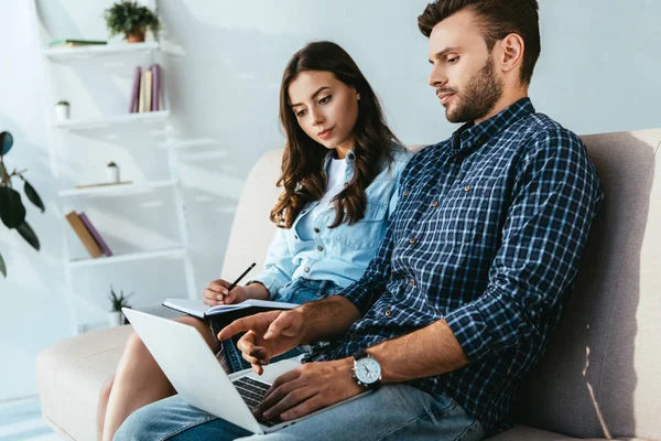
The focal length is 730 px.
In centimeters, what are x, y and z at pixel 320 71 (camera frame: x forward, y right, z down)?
(193, -3, -39)

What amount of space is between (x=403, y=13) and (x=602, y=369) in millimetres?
2454

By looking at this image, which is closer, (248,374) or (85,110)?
(248,374)

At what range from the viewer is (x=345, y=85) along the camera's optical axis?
1.95 meters

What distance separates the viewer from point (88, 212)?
3.35 m

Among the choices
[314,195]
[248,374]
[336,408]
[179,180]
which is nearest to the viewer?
[336,408]

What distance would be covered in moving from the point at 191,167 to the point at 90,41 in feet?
2.32

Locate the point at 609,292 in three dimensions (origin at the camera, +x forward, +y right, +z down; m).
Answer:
(1.27, 0.48, 0.13)

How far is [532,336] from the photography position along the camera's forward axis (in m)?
1.21

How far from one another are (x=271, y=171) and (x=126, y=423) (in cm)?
129

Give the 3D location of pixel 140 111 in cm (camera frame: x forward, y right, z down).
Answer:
(321, -83, -48)

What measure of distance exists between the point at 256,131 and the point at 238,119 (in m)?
0.10

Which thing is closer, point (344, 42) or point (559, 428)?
point (559, 428)

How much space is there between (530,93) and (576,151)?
7.35 feet

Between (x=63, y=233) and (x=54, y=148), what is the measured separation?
0.39 metres

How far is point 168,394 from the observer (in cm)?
157

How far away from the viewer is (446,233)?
1.31 meters

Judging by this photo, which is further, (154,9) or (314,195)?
(154,9)

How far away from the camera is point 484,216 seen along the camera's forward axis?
4.13ft

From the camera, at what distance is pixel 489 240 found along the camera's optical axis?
1.25 m

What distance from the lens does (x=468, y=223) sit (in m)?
1.27

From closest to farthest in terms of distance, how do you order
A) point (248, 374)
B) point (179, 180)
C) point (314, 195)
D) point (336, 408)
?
point (336, 408), point (248, 374), point (314, 195), point (179, 180)

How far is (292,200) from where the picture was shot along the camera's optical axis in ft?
6.46
